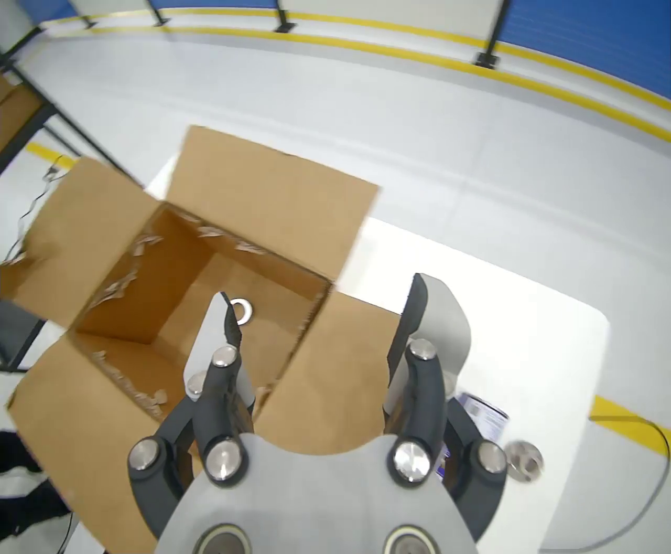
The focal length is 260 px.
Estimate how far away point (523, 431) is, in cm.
35.5
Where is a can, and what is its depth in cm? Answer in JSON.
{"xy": [485, 412], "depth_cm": 31.9}
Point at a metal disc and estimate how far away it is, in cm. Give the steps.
Location: (525, 462)
Endpoints: (519, 440), (530, 481)
Size in pixels = √((530 − 519)² + (481 − 440)²) = 42 px
Real size ≈ 5.3 cm
Depth = focal length × real size ÷ size in pixels = 260 × 5.3 ÷ 42 = 32.8 cm
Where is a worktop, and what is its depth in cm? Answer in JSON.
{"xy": [525, 326], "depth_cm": 40.1}
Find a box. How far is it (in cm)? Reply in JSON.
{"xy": [131, 221], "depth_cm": 36.2}
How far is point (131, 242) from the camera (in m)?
0.361
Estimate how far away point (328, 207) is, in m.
0.301
